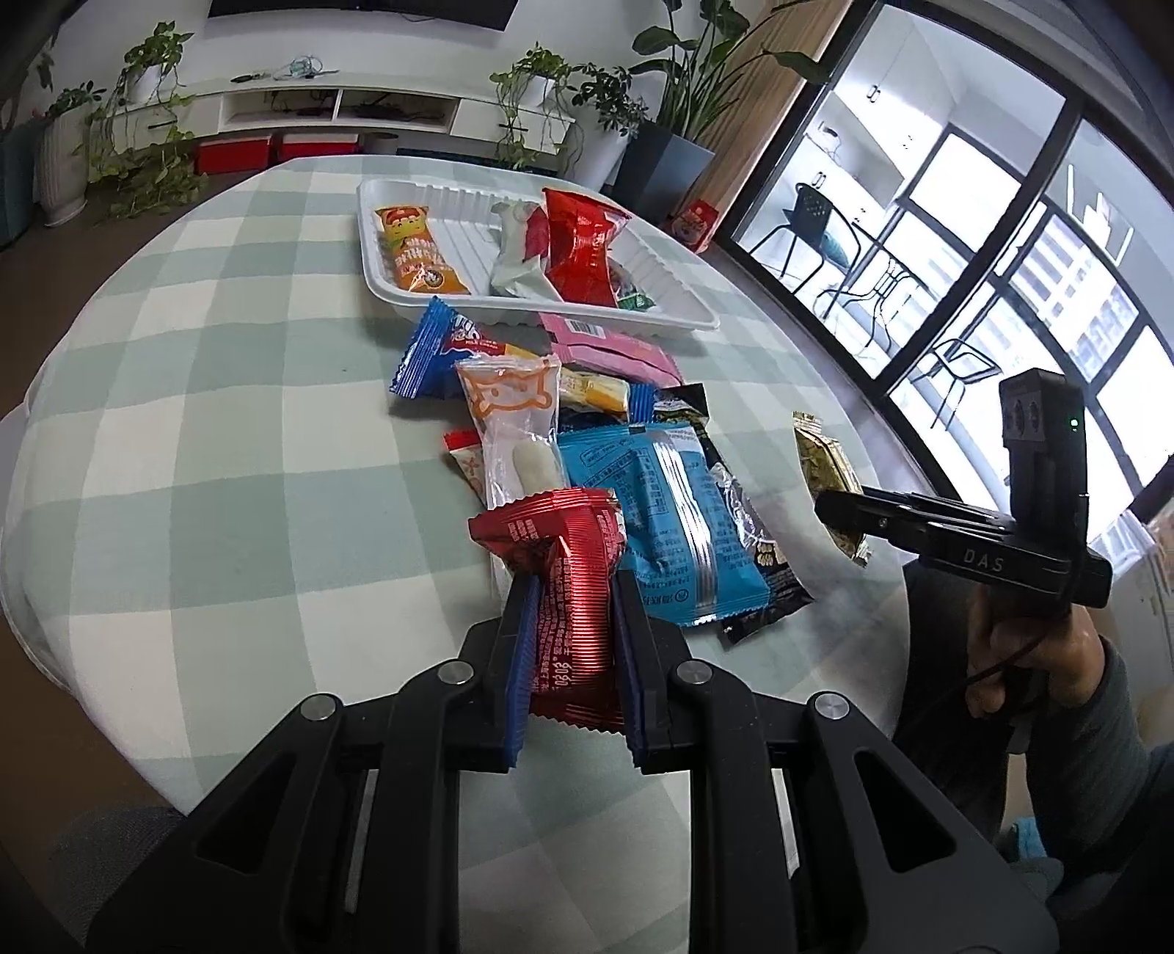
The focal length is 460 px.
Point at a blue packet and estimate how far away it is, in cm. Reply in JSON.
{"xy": [660, 514], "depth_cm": 19.6}
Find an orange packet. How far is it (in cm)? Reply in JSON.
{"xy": [414, 253], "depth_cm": 27.6}
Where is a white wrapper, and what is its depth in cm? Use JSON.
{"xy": [513, 257], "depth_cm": 29.6}
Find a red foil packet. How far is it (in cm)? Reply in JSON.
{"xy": [569, 587], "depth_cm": 11.1}
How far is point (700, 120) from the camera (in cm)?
172.5
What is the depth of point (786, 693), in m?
0.201
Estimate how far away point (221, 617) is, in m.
0.128
